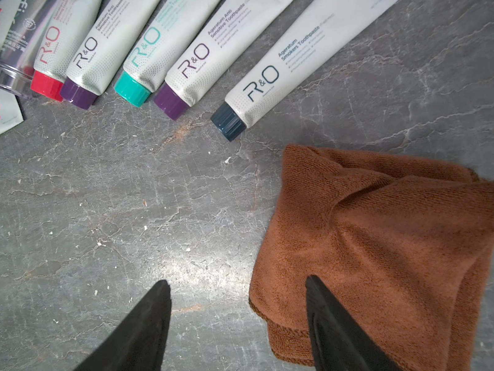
Is my end effector aligned on the brown cloth seen at (391, 224) inside 5 centimeters? -> No.
which direction should the robot hand go, and how much, to face the tube seen at (241, 18) straight on -> Right by 0.3 centimeters, then up by 12.5 centimeters.
Estimate depth: the brown cloth seen at (391, 224). -> 14.7 centimeters.
Project the fingertip-to-tube seen at (241, 18) vector onto the approach axis: how long is it? -> 15.6 centimeters.
